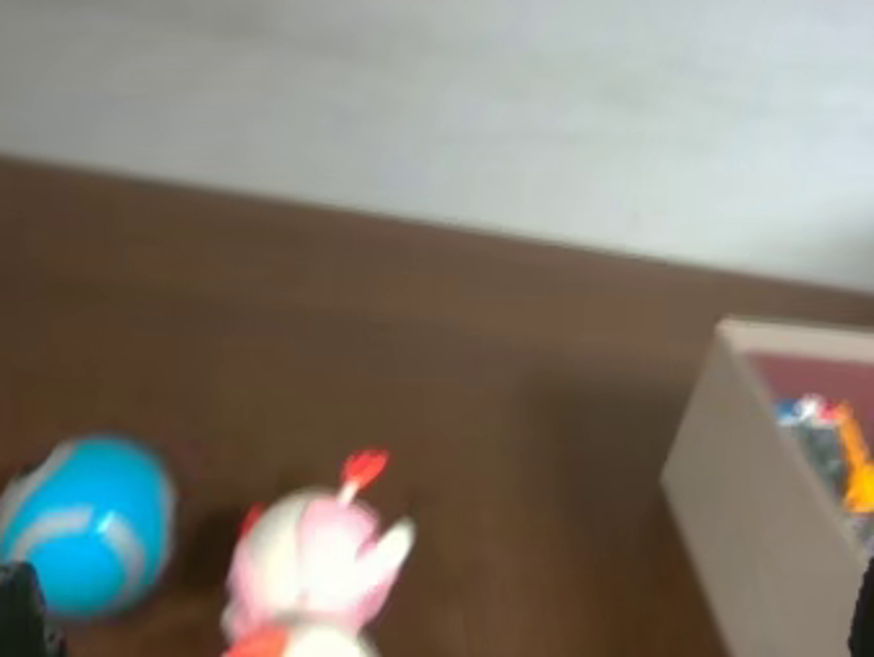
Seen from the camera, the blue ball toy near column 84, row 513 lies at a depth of 267 millimetres.
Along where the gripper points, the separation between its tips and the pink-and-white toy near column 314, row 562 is 139 millimetres.
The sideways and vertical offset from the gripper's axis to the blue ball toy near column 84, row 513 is 121 millimetres to the left and 104 millimetres down.
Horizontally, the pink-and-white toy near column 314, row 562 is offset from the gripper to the left.
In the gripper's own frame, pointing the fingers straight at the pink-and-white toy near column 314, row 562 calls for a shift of 48 millimetres to the left and 123 millimetres down.
